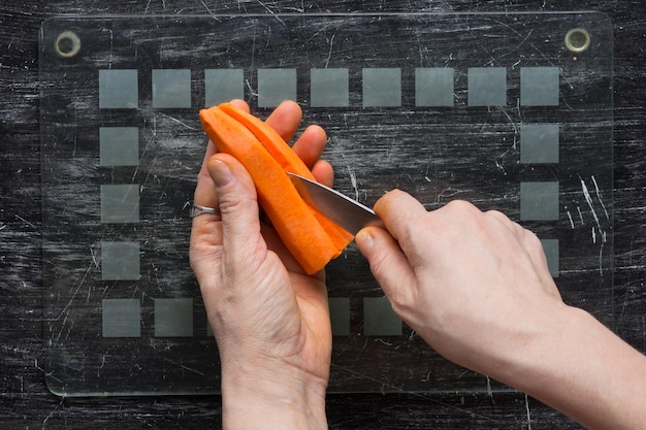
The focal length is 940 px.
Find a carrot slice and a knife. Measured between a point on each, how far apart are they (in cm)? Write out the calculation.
Carrot slice: pixel (277, 187), depth ≈ 62.5 cm
Knife: pixel (335, 204), depth ≈ 62.6 cm
Offset across the image ≈ 4.1 cm
Depth offset = 62.6 - 62.5 = 0.1 cm
Total distance = √(offset across the image² + depth offset²) = √(4.1² + 0.1²) = 4.1 cm
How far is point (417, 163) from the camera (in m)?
0.69
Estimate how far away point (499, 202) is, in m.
0.69
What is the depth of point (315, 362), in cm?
63.7
